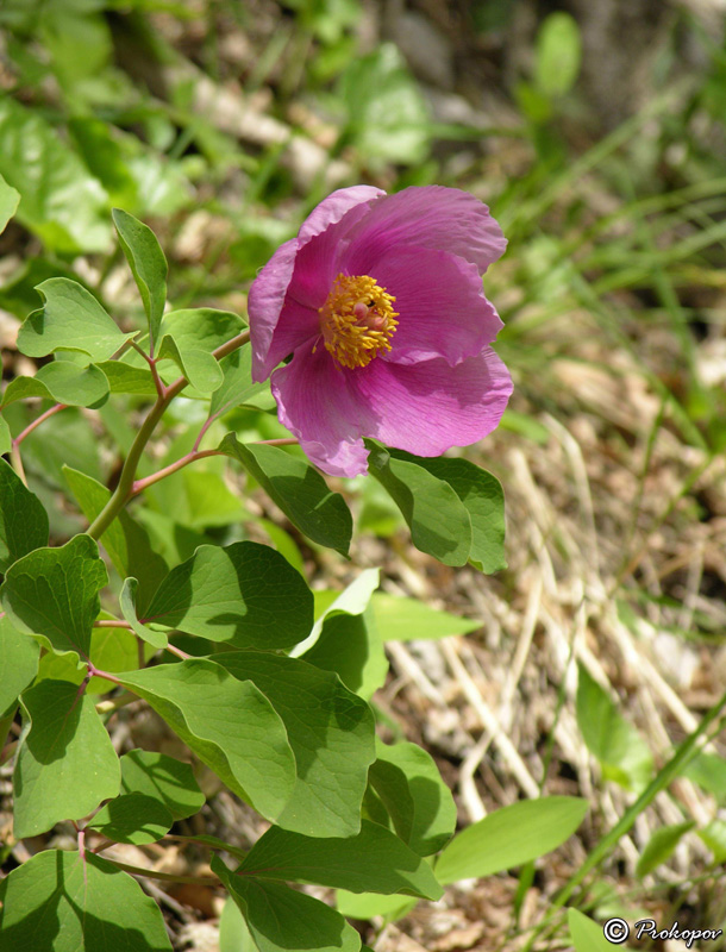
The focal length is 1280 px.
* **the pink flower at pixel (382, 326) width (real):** 10 centimetres
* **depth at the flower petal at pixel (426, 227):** 43 centimetres
